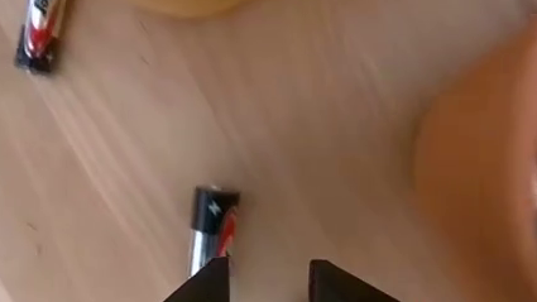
1. My fingers vs the loose silver battery at (211,230): how far apart, left to right? Use a full sentence.
Taken left-right from the claw, the loose silver battery at (211,230) is located 19 mm to the left.
2. How far forward of the tool tip is the loose silver battery at (211,230), along the tool axis? Use a full sentence.
In the gripper's forward direction, the gap from the tips to the loose silver battery at (211,230) measures 18 mm.
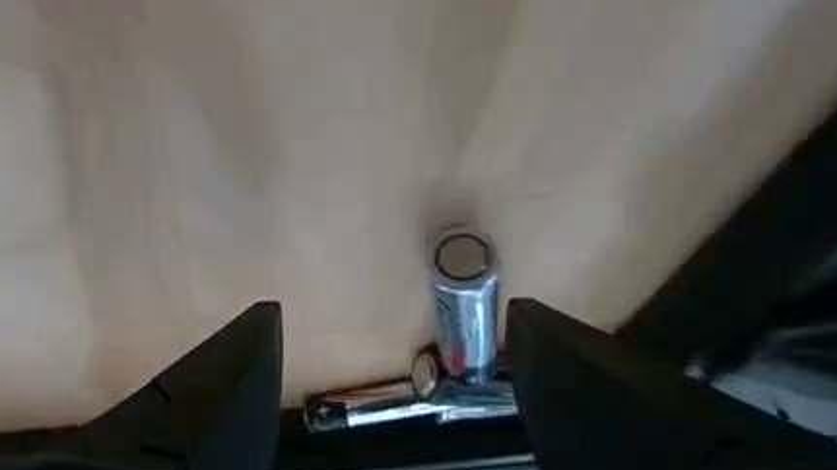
3. My fingers vs the silvery battery at (463,305): how far apart, left to right? Use a full sentence.
Taken left-right from the claw, the silvery battery at (463,305) is located 15 mm to the right.
4. How far forward of the tool tip is the silvery battery at (463,305), along the tool axis? Use a full sentence.
In the gripper's forward direction, the gap from the tips to the silvery battery at (463,305) measures 11 mm.
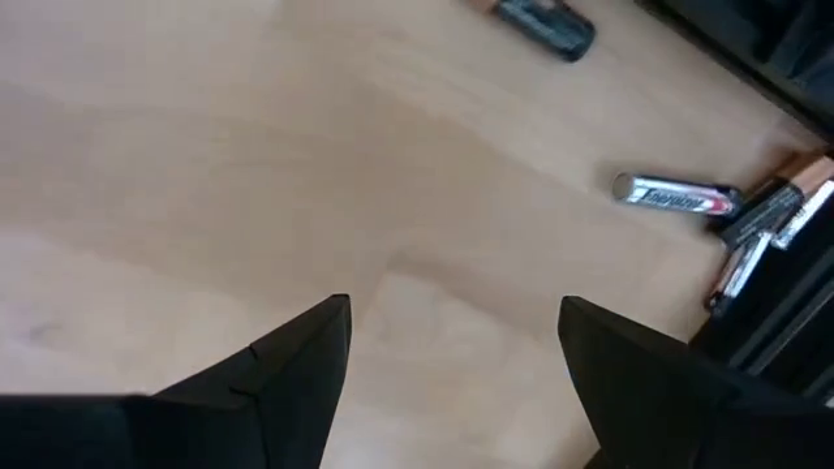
5. My fingers vs the silvery battery at (676,197): how far apart, left to right? Use a full sentence.
Taken left-right from the claw, the silvery battery at (676,197) is located 84 mm to the right.
6. How far forward of the tool tip is the silvery battery at (676,197), along the tool axis? Use a full sentence.
In the gripper's forward direction, the gap from the tips to the silvery battery at (676,197) measures 56 mm.
